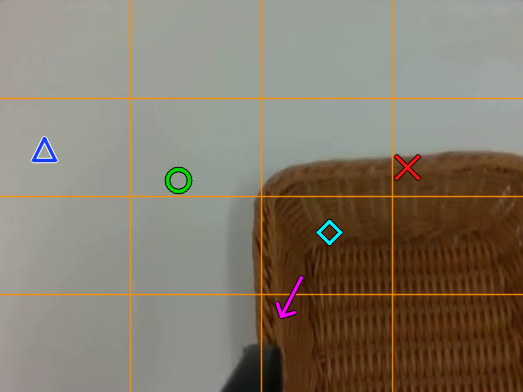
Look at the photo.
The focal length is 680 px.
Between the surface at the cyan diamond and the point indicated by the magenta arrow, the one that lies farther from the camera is the surface at the cyan diamond.
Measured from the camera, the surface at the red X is 43.9 cm away.
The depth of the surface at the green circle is 51.9 cm.
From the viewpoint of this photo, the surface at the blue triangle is 54.0 cm away.
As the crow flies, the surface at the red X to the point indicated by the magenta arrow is 13.0 cm.
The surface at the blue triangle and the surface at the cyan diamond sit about 23.3 cm from each other.
